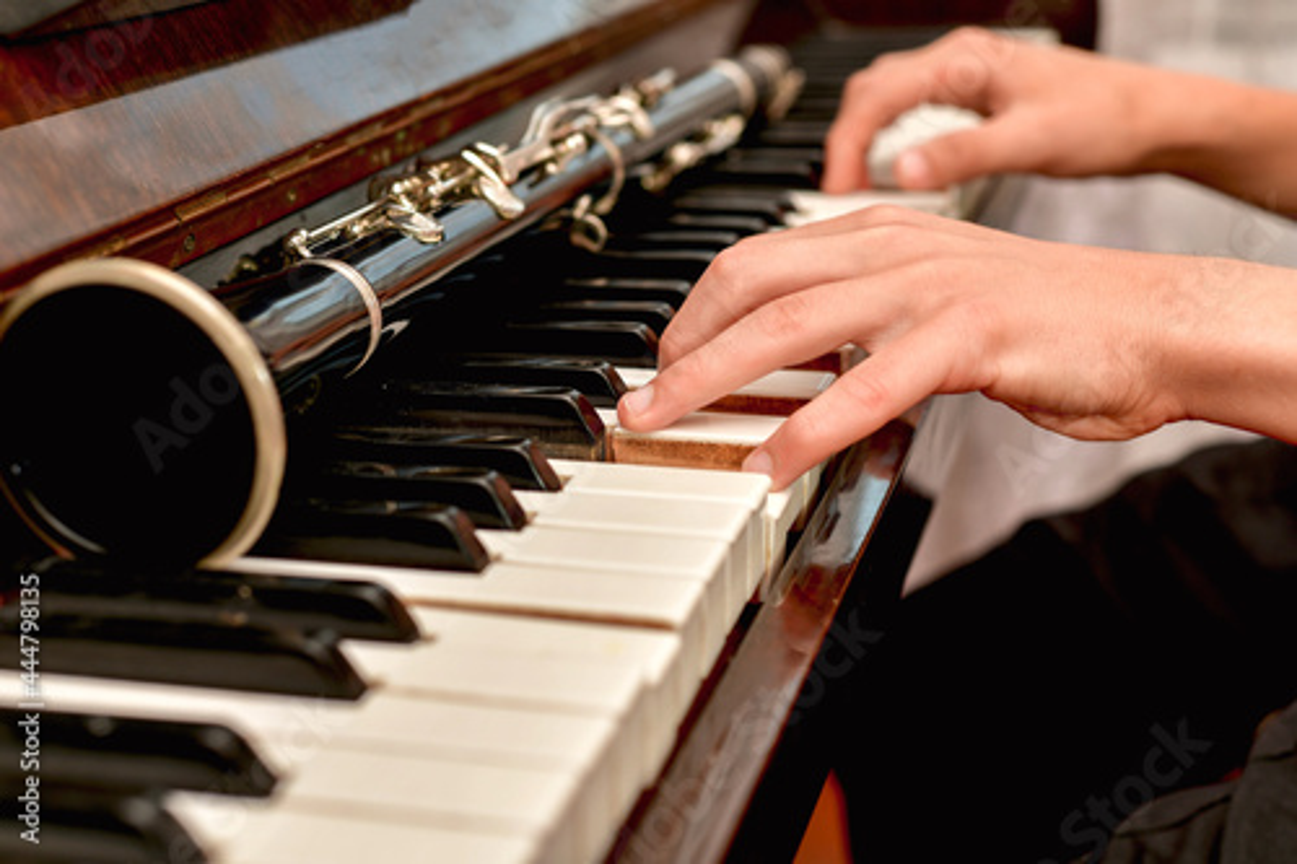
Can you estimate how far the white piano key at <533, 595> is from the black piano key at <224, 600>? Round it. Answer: 3 inches
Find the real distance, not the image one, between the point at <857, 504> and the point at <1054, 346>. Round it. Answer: 3 inches
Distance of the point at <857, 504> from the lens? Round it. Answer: 21 inches
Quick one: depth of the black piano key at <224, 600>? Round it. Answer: 17 inches
